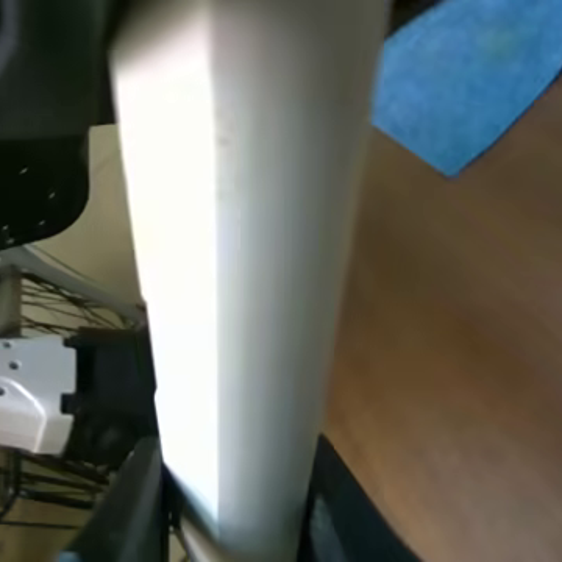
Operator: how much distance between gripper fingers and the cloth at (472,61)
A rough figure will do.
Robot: 0.45 metres in a straight line.
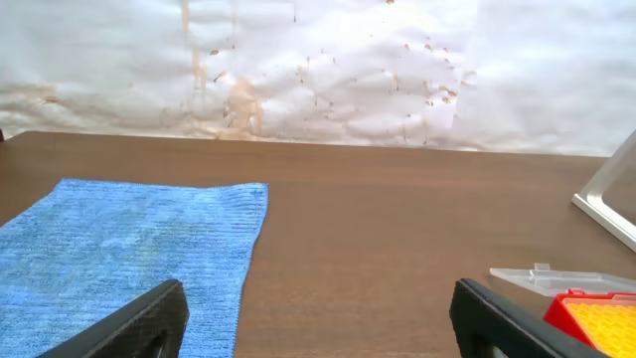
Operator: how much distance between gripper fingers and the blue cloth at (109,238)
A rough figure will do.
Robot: 0.35 metres in a straight line.
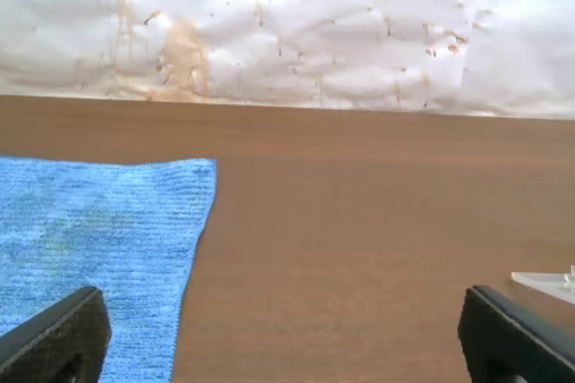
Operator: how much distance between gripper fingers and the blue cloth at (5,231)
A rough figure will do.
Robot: 0.35 metres in a straight line.
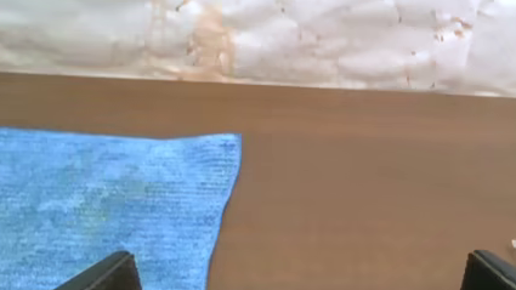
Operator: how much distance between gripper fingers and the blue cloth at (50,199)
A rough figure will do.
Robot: 0.35 metres in a straight line.
